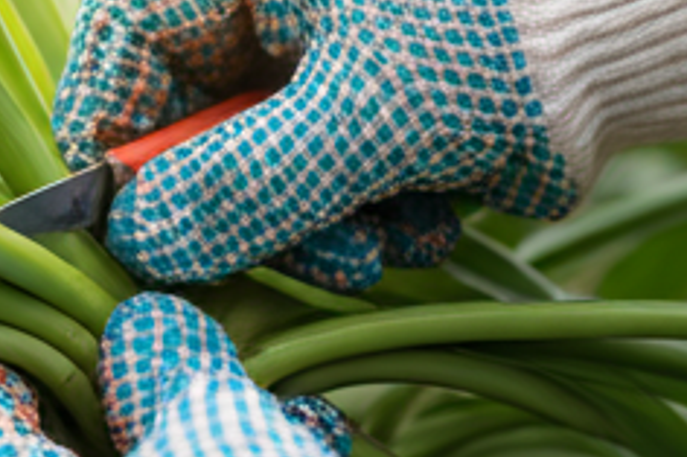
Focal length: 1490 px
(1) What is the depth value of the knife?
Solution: 0.397 metres.
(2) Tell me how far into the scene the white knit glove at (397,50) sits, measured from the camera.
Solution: 0.393 metres.
